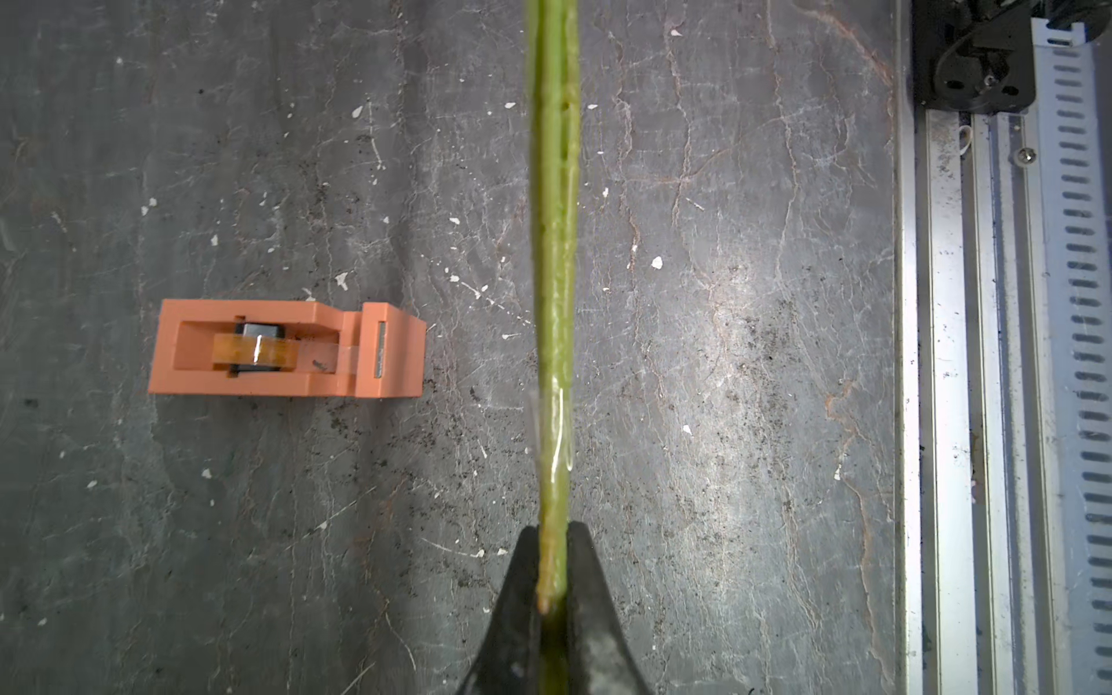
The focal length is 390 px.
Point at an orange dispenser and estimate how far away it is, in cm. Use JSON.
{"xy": [229, 346], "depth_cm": 18.0}
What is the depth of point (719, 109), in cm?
26.4
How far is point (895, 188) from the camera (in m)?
0.255
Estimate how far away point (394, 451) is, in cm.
23.5
